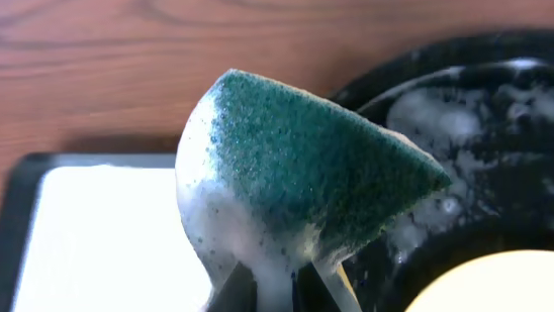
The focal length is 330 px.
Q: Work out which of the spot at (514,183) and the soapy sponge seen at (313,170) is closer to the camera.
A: soapy sponge seen at (313,170)
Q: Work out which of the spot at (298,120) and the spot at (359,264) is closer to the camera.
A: spot at (298,120)
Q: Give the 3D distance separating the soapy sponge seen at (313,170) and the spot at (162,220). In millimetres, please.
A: 205
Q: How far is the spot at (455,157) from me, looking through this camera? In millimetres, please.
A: 227
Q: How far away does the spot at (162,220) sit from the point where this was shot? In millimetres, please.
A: 258
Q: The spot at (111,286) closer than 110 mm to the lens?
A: no
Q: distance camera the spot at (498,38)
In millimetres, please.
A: 231
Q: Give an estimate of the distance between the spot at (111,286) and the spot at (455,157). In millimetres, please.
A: 275
